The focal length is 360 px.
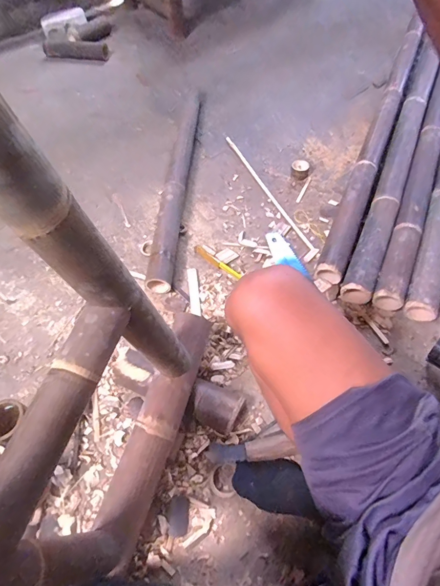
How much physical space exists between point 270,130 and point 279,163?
0.18 m

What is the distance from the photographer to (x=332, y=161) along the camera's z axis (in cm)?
115.3

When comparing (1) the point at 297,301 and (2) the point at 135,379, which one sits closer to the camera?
(1) the point at 297,301

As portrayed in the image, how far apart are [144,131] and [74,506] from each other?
1.16 metres

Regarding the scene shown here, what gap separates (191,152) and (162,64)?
0.67 meters

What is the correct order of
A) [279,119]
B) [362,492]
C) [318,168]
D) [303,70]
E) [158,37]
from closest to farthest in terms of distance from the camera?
[362,492], [318,168], [279,119], [303,70], [158,37]

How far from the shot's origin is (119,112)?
1349mm

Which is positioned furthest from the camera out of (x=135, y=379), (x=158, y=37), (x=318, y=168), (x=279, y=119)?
(x=158, y=37)

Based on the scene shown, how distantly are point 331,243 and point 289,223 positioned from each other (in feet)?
0.55

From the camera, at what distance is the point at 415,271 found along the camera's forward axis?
83.5 centimetres

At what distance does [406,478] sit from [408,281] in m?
0.53

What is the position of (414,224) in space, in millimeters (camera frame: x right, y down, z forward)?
(485, -171, 910)

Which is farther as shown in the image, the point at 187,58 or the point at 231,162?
the point at 187,58

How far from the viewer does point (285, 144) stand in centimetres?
120.4

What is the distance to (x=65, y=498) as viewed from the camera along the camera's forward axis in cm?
65.8

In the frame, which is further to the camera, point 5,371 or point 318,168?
point 318,168

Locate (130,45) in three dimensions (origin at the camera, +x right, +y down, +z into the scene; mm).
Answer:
(-405, -1117, 1660)

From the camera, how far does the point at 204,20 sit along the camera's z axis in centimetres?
157.1

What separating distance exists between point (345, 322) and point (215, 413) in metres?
0.37

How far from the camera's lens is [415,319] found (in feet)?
2.67

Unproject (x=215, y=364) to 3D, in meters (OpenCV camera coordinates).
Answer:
(-0.011, 0.160, 0.792)

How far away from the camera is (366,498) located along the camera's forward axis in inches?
15.68

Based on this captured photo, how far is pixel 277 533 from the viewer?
0.61 metres
